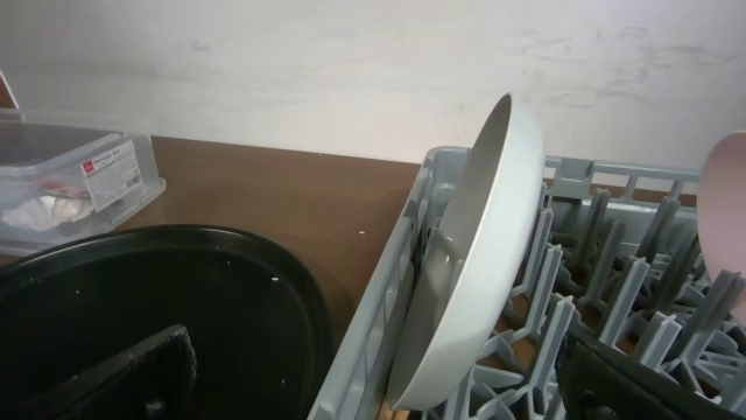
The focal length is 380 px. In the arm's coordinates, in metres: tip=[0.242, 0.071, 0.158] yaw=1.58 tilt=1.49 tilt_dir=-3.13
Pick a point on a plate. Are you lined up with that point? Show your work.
Plate: pixel (470, 293)
Where the gripper would land if lowered straight down: below the picture
Gap right in the picture ≈ 0.038 m
Gap up in the picture ≈ 0.045 m
Picture right, in the arm's axes = (cos(yaw), sin(yaw)) = (cos(1.58), sin(1.58)) = (-0.009, 1.000)
Picture up, in the arm's axes = (-sin(yaw), cos(yaw)) = (-1.000, -0.009)
Move = gap right * picture right + gap up * picture up = 0.038 * (-0.009, 1.000) + 0.045 * (-1.000, -0.009) = (-0.045, 0.038) m
Target = tip + move = (0.242, 0.071) + (-0.045, 0.038) = (0.197, 0.109) m
Distance to move = sqrt((-0.045)^2 + 0.038^2) = 0.059 m
Lined up (within 0.02 m)? 0.059 >= 0.02, so no
